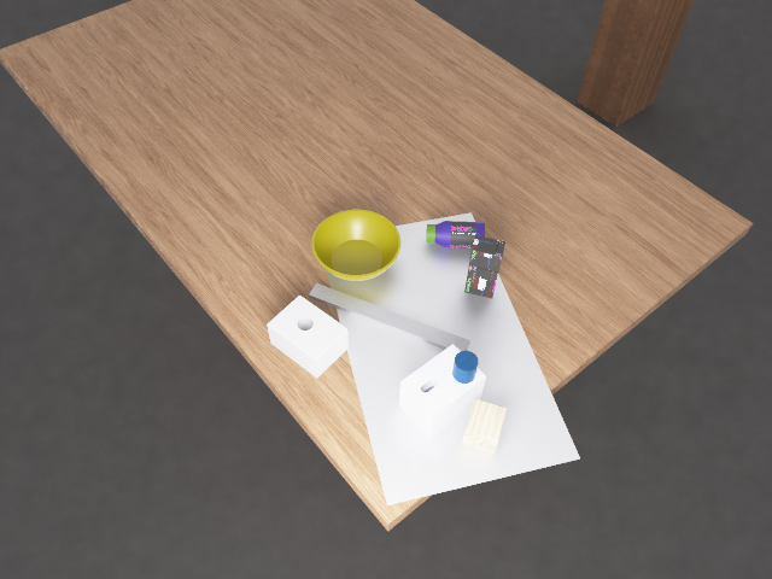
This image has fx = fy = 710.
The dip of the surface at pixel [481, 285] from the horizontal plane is 90 deg.
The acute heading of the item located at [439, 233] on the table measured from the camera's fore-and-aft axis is 89 deg.
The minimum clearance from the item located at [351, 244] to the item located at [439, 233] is 4.8 cm.
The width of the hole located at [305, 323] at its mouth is 2.3 cm.
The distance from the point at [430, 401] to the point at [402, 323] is 17.3 cm.
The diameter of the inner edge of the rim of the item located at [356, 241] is 13.3 cm.
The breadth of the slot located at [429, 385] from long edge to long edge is 1.2 cm.
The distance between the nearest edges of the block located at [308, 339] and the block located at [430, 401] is 11.6 cm.
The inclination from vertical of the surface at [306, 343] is 89 deg.
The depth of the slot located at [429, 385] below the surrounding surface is 2.2 cm.
